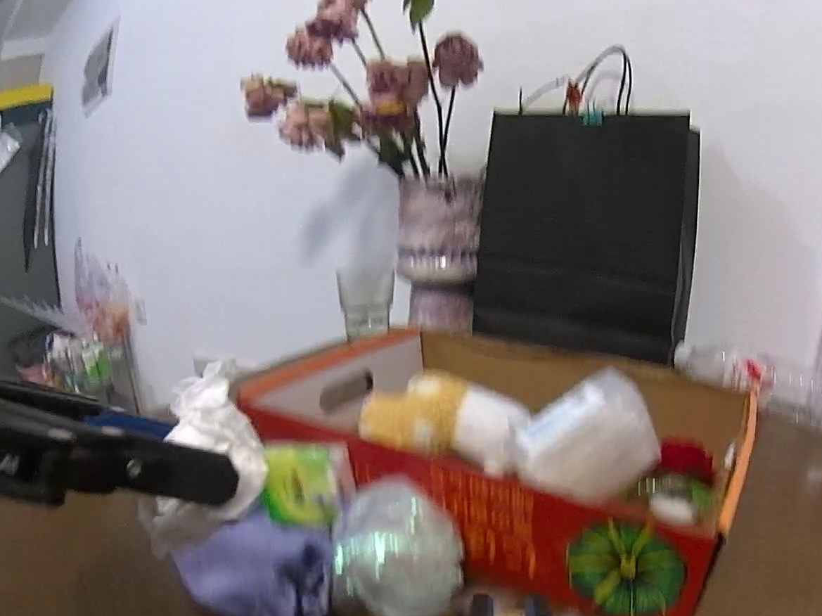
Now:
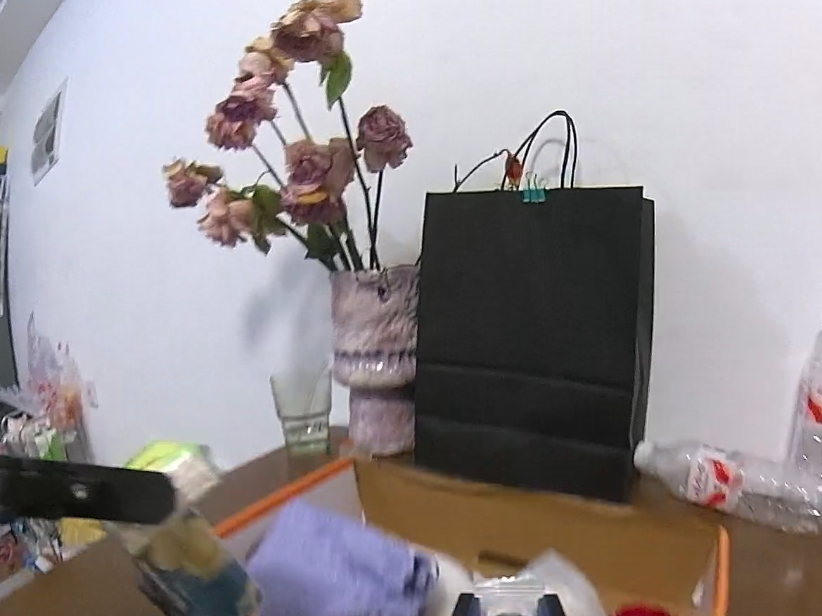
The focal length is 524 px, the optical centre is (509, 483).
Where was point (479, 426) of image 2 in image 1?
[533, 317]
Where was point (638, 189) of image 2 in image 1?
[685, 118]
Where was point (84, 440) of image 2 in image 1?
[130, 356]
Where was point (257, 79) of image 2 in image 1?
[339, 5]
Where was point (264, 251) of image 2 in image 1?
[339, 157]
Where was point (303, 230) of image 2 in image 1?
[376, 140]
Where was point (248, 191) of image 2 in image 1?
[325, 104]
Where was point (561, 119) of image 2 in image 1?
[618, 54]
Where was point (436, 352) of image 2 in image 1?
[497, 250]
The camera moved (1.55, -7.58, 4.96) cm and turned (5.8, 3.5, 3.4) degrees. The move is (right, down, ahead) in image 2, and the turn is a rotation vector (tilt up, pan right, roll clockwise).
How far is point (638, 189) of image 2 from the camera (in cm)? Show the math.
Same point in image 1: (685, 118)
Lens distortion: too large to triangulate
Depth ≈ 42.4 cm
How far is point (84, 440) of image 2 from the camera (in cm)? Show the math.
Same point in image 1: (130, 356)
Lens distortion: too large to triangulate
Depth ≈ 136.1 cm
